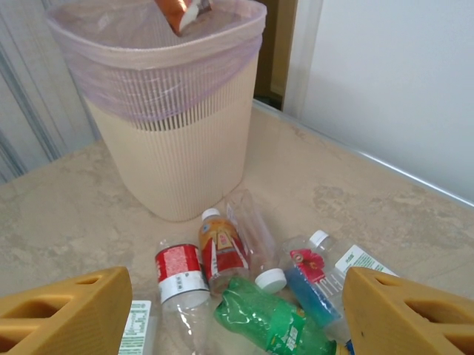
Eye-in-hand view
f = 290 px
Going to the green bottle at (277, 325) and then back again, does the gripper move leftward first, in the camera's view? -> No.
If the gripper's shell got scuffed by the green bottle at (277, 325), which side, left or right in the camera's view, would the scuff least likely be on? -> Left.
